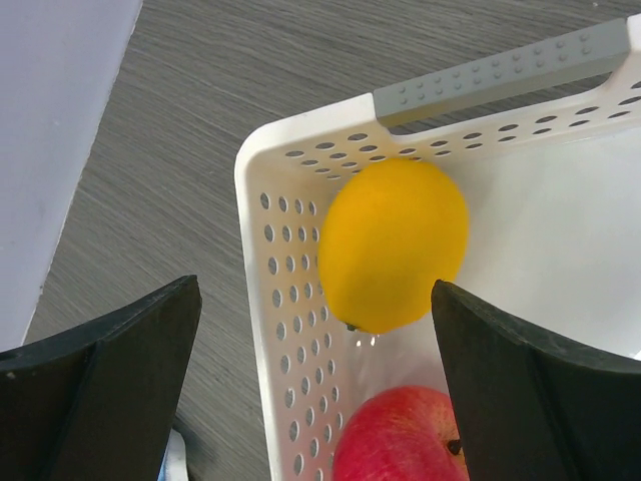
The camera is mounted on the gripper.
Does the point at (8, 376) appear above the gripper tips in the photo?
no
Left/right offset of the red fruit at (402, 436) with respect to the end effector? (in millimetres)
right: 36 mm
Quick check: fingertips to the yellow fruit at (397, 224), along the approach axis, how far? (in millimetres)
34 mm
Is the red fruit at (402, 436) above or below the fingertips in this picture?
below
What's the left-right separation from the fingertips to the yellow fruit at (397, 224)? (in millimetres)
right: 36 mm
